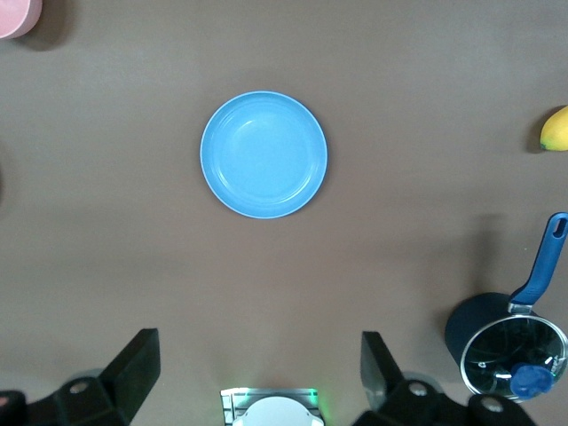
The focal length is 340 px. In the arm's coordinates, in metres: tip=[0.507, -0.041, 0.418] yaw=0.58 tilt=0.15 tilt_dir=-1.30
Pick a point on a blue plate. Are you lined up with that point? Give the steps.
Blue plate: pixel (263, 142)
Where the gripper would land: (288, 186)
Offset right in the picture ~ -0.039 m
Offset up in the picture ~ 0.071 m
Picture right, in the arm's axes = (cos(yaw), sin(yaw)) = (cos(0.58), sin(0.58)) = (0.836, 0.548)
Picture up, in the arm's axes = (-sin(yaw), cos(yaw)) = (-0.548, 0.836)
Move = offset right * picture right + offset up * picture up = -0.039 * (0.836, 0.548) + 0.071 * (-0.548, 0.836) = (-0.072, 0.038) m
New position = tip + move = (0.507, -0.041) + (-0.072, 0.038) = (0.435, -0.003) m
Length of the move = sqrt((-0.072)**2 + 0.038**2) = 0.081 m
Lined up (within 0.02 m)? 0.081 >= 0.02, so no
